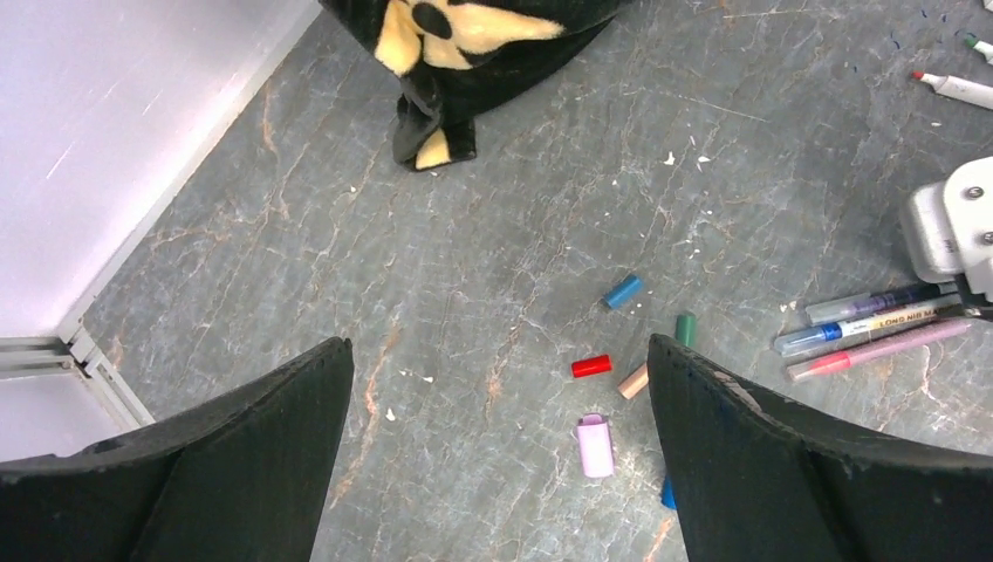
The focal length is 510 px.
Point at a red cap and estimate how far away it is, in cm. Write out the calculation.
Position in the image: (594, 365)
Edges: (573, 371), (610, 362)
Span in the image = √((610 − 573)² + (371 − 362)²) = 38 px
Physical span ≈ 3.0 cm
Distance from the camera = focal length × physical span ÷ span in the image = 510 × 3.0 ÷ 38 = 40.3 cm
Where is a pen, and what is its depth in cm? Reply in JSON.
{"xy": [805, 340], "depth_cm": 36.0}
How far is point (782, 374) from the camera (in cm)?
36.9
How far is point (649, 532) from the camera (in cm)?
38.2
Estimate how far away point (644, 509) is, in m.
0.384
